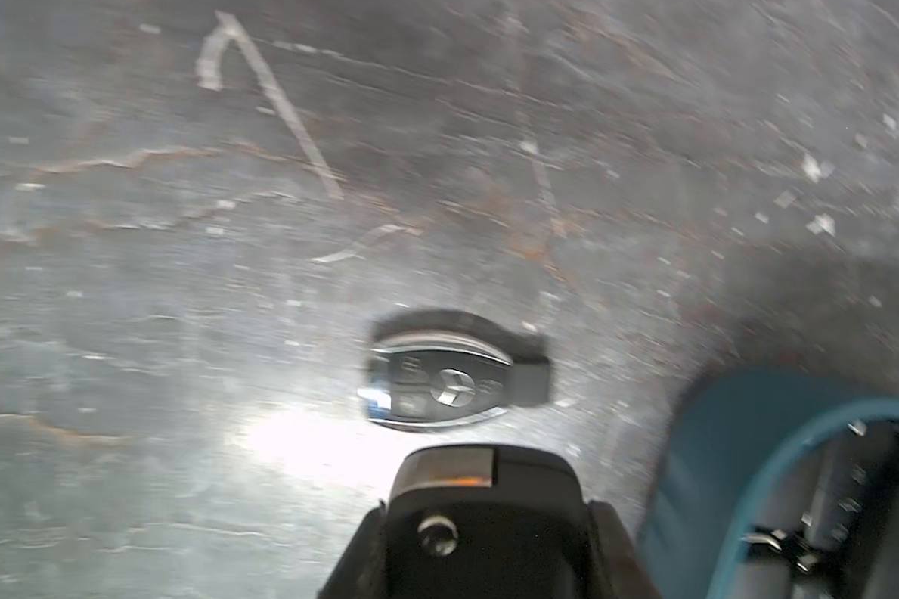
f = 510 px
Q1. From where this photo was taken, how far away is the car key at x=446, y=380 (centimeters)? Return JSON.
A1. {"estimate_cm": 19.1}

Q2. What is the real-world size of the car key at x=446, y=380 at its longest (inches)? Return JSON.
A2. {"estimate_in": 2.8}

